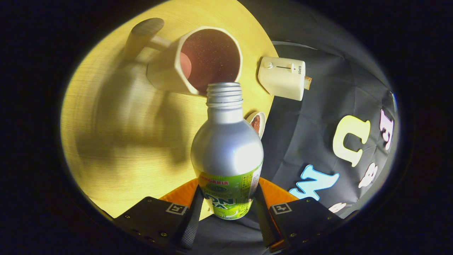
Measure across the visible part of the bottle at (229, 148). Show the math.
Real size ≈ 5.9 cm
Edge pixels: (191, 161), (260, 139)
Size in the image = √((260 − 191)² + (161 − 139)²) = 72 px
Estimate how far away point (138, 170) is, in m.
0.181
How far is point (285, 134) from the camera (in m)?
0.636
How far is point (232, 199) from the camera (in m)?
0.096
